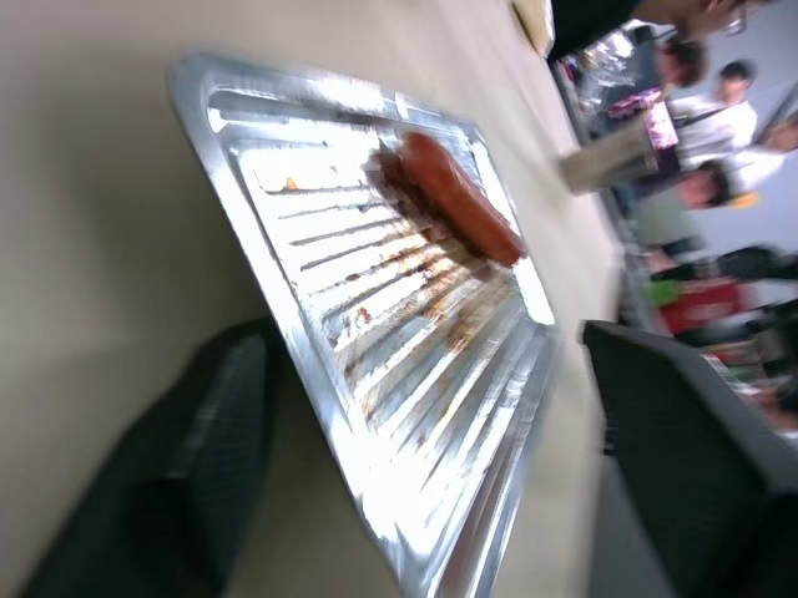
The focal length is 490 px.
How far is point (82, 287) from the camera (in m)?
0.081
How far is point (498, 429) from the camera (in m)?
0.160
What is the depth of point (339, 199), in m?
0.139
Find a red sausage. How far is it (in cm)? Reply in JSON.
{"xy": [428, 162], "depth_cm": 17.2}
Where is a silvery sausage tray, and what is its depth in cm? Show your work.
Location: (422, 343)
Edges: (306, 72), (511, 526)
Apparent span = √((511 - 306)² + (526 - 72)²) = 498 px
Actual span ≈ 14.1 cm
Depth = focal length · actual span / apparent span = 490 · 14.1 / 498 = 13.9 cm
